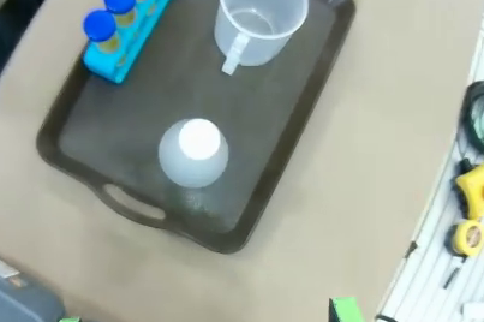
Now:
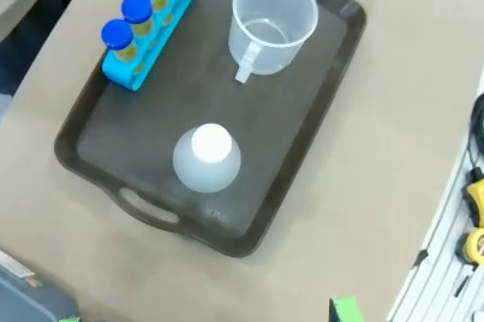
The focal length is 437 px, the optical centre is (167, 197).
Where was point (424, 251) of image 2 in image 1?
[414, 243]
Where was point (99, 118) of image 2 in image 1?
[81, 112]
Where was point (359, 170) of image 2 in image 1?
[348, 162]
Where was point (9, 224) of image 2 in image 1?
out of view
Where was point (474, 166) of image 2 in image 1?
[463, 157]
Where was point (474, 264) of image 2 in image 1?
[464, 256]
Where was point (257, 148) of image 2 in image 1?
[244, 141]
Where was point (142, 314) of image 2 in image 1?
[129, 312]
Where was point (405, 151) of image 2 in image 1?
[395, 144]
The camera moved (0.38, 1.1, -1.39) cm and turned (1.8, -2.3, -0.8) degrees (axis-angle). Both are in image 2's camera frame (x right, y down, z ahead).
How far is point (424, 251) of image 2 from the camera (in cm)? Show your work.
Match in image 1: (414, 243)
Lens distortion: too large to triangulate
Estimated depth ≈ 65.2 cm
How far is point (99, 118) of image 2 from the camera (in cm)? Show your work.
Match in image 1: (81, 112)
Lens distortion: small
With the camera's turn undone = (81, 112) rotated by (-1.8, 2.3, 0.8) degrees = (101, 126)
Shift in y = 126 − 118 = 8 px, too small to triangulate
Estimated depth ≈ 56.6 cm
